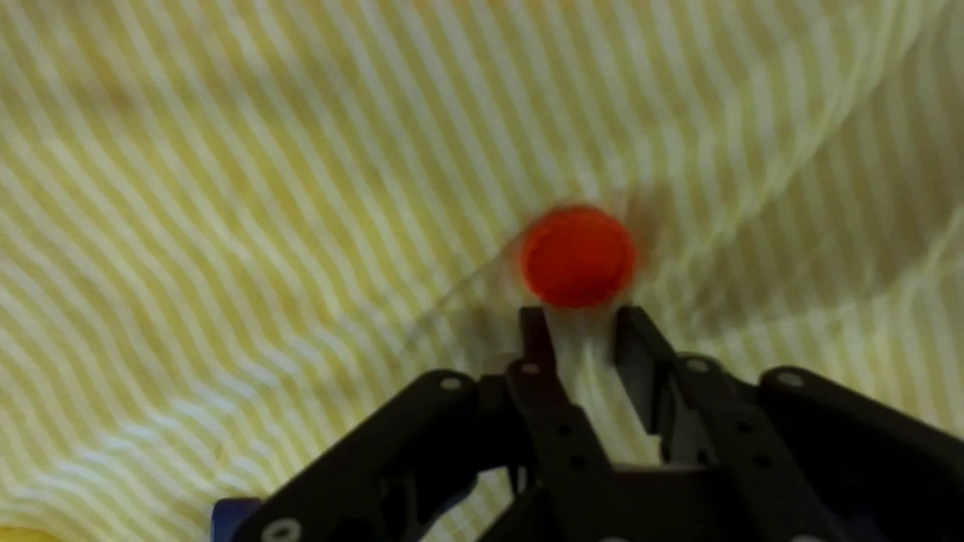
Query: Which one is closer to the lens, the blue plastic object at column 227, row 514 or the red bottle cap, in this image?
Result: the red bottle cap
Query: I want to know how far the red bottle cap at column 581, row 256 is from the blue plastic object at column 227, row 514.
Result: 0.147 meters
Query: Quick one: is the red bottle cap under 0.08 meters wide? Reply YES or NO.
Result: YES
